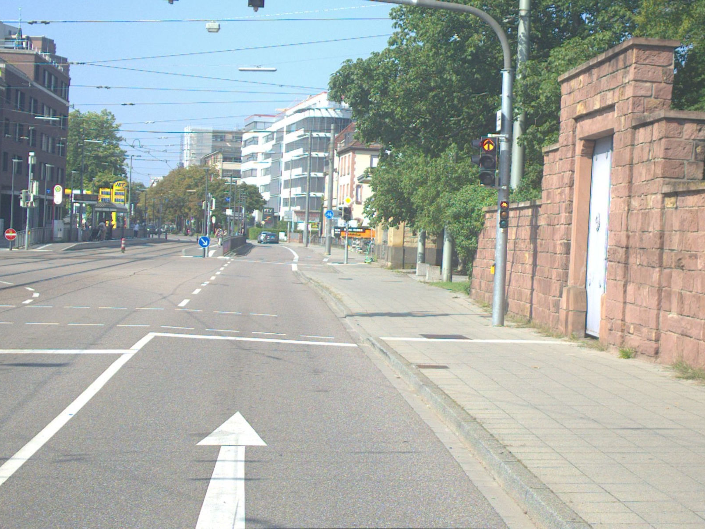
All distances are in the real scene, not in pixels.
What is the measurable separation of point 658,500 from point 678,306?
904 cm

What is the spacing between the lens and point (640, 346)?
18070mm

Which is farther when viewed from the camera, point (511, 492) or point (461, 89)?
point (461, 89)

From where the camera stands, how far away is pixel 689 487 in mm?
8598

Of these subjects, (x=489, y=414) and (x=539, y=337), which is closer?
(x=489, y=414)

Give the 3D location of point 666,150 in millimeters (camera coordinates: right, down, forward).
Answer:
(3644, -1315, 17492)

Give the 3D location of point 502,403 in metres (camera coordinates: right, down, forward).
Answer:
(1.25, 1.14, 12.52)

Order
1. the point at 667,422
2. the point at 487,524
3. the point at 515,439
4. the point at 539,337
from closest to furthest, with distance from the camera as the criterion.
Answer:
the point at 487,524
the point at 515,439
the point at 667,422
the point at 539,337

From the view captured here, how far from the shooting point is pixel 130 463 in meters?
9.93

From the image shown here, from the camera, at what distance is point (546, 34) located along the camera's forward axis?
36570 mm

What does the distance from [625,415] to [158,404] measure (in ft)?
13.0

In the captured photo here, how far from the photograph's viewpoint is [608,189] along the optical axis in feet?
72.0

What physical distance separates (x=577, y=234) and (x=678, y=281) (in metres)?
5.64

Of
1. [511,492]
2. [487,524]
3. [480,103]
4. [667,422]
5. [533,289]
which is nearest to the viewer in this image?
[487,524]

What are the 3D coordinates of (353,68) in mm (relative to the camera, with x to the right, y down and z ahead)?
(19, -4945, 38369)

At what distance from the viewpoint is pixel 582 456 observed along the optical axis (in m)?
9.68

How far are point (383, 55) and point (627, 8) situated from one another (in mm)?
8046

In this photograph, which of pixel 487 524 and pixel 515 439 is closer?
pixel 487 524

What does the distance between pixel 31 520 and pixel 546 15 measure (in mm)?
31603

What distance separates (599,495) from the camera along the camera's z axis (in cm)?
825

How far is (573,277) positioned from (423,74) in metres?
14.1

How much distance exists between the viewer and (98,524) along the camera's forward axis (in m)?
7.86

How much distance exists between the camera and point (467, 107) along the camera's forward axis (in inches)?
1450
